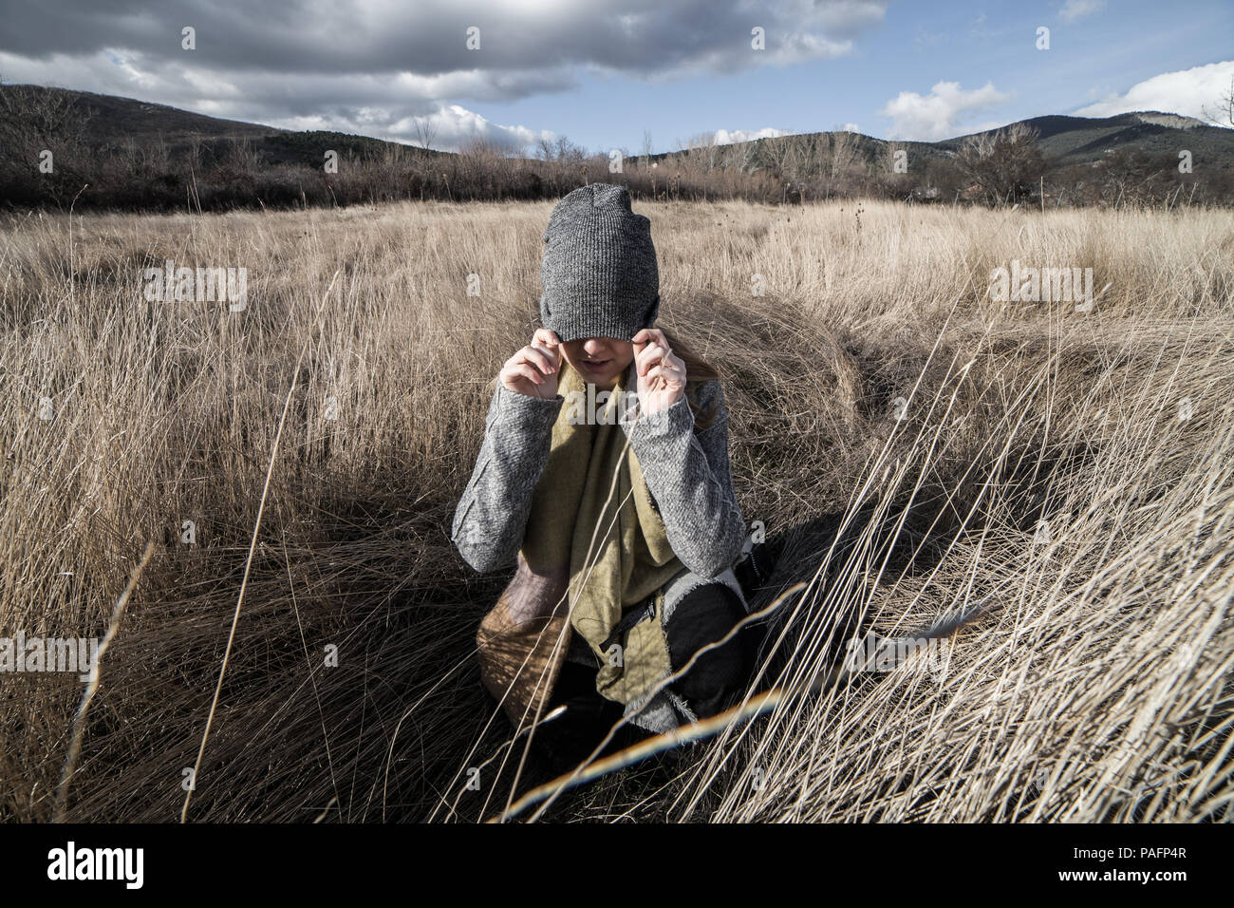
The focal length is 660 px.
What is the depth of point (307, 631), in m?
1.350
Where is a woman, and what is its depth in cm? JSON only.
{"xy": [605, 501], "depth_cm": 120.7}
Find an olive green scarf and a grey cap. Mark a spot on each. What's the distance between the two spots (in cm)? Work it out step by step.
Olive green scarf: pixel (601, 535), depth ≈ 116.4 cm
Grey cap: pixel (599, 267), depth ≈ 104.4 cm
Offset in the image plane ≈ 43.6 cm
Depth offset = 116.4 - 104.4 = 12.0 cm
Straight-line distance = √(offset in the image plane² + depth offset²) = √(43.6² + 12.0²) = 45.2 cm
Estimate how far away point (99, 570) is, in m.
1.192
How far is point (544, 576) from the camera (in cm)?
117.2
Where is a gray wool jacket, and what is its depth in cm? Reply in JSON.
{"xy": [661, 463], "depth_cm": 105.2}
